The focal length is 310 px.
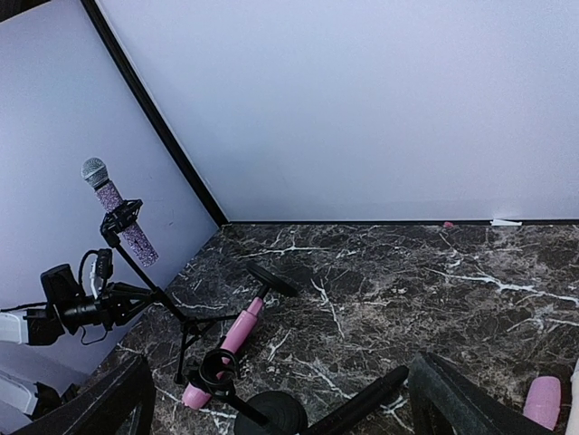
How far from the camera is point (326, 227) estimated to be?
0.738 meters

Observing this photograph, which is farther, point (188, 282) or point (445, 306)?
point (188, 282)

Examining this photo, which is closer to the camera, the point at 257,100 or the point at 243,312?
the point at 243,312

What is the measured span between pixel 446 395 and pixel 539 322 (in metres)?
0.405

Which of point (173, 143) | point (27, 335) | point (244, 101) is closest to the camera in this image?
point (27, 335)

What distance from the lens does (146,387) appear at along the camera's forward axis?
8.8cm

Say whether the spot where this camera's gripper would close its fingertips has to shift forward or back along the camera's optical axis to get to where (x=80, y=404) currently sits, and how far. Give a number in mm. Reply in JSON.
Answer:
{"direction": "back", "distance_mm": 35}

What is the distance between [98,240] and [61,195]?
16.5 cm

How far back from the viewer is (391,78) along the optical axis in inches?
18.33

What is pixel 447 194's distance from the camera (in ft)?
1.786

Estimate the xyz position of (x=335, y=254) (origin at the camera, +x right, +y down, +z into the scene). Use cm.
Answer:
(11.4, 7.5, 64.7)

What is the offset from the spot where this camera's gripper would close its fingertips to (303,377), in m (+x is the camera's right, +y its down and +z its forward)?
(0.034, 0.195, 0.347)

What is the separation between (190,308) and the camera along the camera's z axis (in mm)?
718

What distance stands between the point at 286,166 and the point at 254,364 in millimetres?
453

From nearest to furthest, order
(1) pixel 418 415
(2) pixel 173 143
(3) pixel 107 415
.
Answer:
1. (3) pixel 107 415
2. (1) pixel 418 415
3. (2) pixel 173 143

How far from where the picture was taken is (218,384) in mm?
261

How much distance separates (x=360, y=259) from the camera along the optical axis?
0.600m

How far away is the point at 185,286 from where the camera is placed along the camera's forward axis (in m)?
0.812

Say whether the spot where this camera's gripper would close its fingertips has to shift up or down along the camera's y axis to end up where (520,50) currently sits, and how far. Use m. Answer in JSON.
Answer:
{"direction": "up", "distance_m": 0.297}

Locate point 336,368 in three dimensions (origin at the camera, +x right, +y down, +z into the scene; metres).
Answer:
(0.083, 0.226, 0.428)

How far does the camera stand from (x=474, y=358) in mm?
331

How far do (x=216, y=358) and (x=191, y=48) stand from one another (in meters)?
0.666

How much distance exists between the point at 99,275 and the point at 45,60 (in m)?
0.639

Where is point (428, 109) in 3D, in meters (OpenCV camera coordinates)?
(0.249, -0.185, 0.464)

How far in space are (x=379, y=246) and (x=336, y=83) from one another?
1.072ft

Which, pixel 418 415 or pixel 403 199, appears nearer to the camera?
pixel 418 415

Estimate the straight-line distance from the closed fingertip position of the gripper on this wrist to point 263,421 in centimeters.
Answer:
36.4
